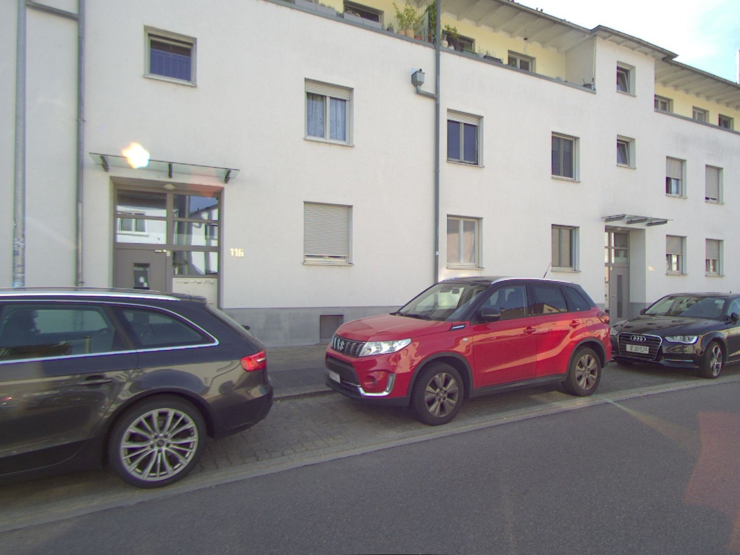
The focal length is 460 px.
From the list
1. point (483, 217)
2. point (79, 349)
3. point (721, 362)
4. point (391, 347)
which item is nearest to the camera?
point (79, 349)

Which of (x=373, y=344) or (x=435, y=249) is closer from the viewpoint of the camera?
(x=373, y=344)

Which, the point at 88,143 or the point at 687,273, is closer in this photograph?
the point at 88,143

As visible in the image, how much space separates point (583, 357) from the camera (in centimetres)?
618

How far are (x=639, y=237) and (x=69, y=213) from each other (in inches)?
644

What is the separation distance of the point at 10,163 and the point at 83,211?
1296 mm

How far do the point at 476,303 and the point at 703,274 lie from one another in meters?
16.2

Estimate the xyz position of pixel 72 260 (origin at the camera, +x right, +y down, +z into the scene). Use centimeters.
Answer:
(-537, -29, 869)

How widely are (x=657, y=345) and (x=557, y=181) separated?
740 cm

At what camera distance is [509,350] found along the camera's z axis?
5.42 meters

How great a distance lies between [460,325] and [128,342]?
3.25 meters

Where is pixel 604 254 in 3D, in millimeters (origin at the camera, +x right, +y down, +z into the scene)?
(8172, -770, 15320)

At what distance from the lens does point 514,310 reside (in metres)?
5.74

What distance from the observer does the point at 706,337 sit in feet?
23.9

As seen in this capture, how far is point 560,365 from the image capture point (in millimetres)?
5894

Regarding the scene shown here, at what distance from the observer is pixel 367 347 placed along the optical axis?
16.7 feet

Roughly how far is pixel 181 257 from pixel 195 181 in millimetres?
2289

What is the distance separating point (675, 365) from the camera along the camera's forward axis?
8112 mm

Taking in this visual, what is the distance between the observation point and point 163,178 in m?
9.58

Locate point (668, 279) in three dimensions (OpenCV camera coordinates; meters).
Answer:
(10.83, 0.06, 15.79)

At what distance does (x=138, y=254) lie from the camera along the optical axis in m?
9.82

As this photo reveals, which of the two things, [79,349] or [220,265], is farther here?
[220,265]

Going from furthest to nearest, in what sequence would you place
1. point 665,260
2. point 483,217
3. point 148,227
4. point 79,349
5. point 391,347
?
1. point 665,260
2. point 483,217
3. point 148,227
4. point 391,347
5. point 79,349
